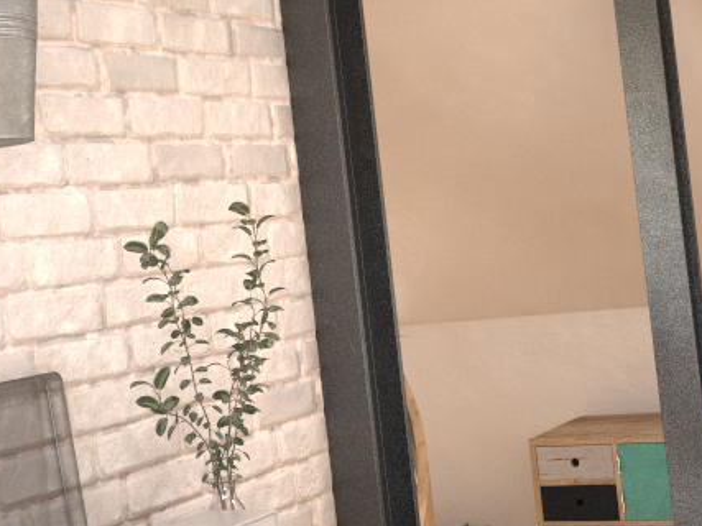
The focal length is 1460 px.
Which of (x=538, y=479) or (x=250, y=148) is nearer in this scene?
(x=250, y=148)

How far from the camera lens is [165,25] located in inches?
93.2

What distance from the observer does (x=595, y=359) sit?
625 centimetres

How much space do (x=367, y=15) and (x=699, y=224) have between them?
61.5 inches

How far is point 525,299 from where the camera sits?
20.7ft

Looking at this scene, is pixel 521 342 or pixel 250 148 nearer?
pixel 250 148

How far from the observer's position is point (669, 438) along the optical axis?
4.33 metres

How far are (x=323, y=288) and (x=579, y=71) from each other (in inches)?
102

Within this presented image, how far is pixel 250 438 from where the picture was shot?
2479mm

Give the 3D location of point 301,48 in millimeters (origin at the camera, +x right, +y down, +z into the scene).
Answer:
(-89, -391, 2650)

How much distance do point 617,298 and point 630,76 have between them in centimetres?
197

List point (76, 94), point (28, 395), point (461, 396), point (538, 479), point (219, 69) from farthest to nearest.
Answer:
point (461, 396) > point (538, 479) > point (219, 69) > point (76, 94) > point (28, 395)

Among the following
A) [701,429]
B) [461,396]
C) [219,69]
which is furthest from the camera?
[461,396]

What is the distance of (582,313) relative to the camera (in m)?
6.27

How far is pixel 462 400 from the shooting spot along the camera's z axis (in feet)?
21.6

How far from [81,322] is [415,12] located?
305cm

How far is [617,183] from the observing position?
5.48 metres

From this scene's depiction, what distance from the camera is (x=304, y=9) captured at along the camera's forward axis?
2.64 metres

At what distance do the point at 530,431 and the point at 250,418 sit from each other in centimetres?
410

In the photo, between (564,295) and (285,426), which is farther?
(564,295)

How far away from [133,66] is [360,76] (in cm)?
57

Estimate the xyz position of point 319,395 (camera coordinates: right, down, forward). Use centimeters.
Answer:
(-6, 24, 267)

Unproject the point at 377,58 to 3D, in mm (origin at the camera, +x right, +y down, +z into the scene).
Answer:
(96, -738, 5228)
